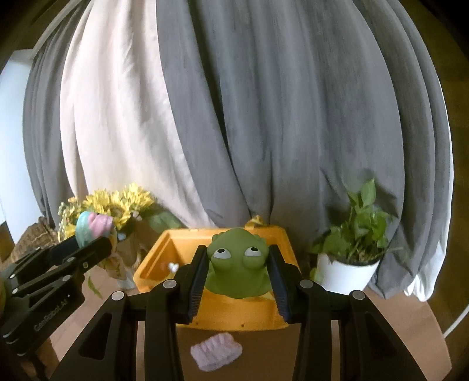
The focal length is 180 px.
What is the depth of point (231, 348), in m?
0.230
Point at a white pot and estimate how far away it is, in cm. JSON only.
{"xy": [341, 278], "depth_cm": 26.4}
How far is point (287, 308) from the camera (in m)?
0.065
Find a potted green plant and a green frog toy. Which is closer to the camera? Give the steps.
Potted green plant: pixel (339, 263), depth ≈ 25.9 cm
Green frog toy: pixel (236, 253), depth ≈ 10.4 cm
Comparison: 10.4 < 25.9
Answer: green frog toy
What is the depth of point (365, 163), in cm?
29.1
